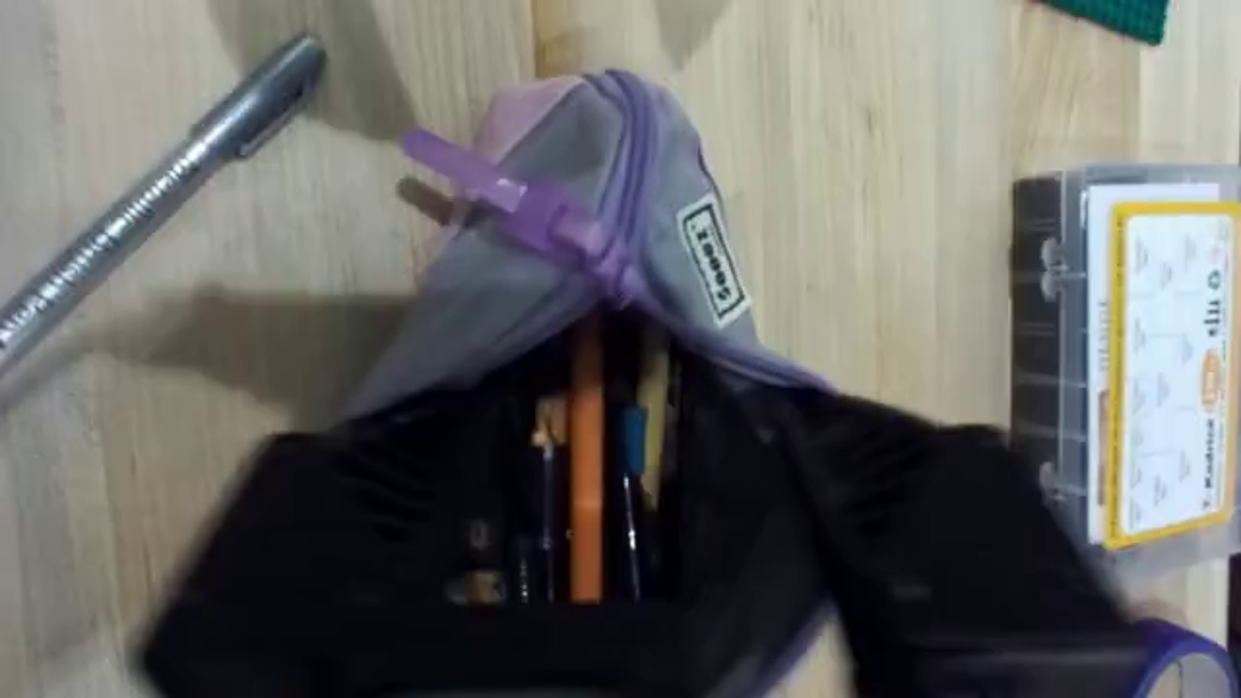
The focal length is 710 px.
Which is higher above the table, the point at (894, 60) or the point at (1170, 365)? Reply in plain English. Of the point at (894, 60) and the point at (1170, 365), the point at (1170, 365) is higher.
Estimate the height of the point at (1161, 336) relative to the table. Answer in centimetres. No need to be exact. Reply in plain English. Measured up from the table, the point at (1161, 336) is at 4 centimetres.
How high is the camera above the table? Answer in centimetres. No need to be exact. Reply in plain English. The camera is 25 centimetres above the table.
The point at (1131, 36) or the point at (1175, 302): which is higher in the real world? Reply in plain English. The one that's higher is the point at (1175, 302).
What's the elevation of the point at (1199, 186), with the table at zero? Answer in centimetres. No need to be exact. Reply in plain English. Relative to the table, the height of the point at (1199, 186) is 4 centimetres.
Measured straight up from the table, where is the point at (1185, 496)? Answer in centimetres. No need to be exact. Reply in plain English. Relative to the table, the height of the point at (1185, 496) is 4 centimetres.
